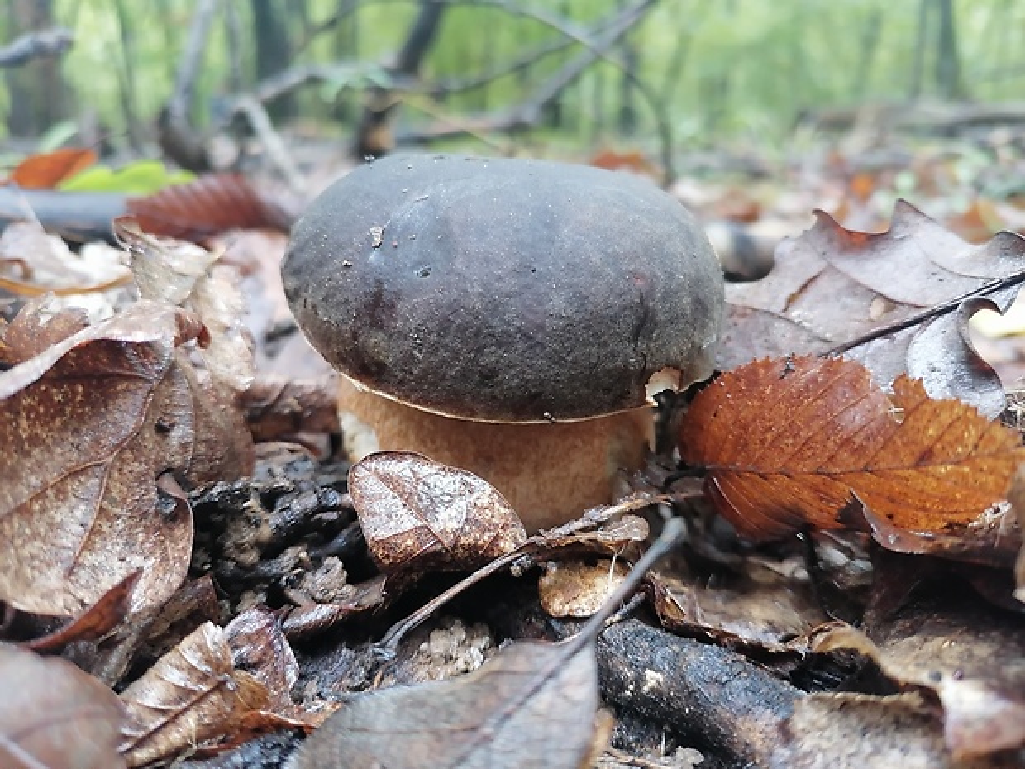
Estimate the curled dry leaf near (430, 513)'s real width, not how big it looks in the image. Use a full sentence.
Answer: Width-wise, the curled dry leaf near (430, 513) comes in at 19 mm.
what length is the twig near (506, 561)
Use a full sentence.
Answer: Along its longest axis, the twig near (506, 561) measures 54 mm.
depth of the orange beech leaf near (207, 209)
Use a full sentence.
Answer: Along the camera's viewing axis, the orange beech leaf near (207, 209) is 390 mm out.
How long is the dark brown mushroom cap near (503, 285)? Use a full sentence.
Answer: The span of the dark brown mushroom cap near (503, 285) along its longest direction is 78 mm.
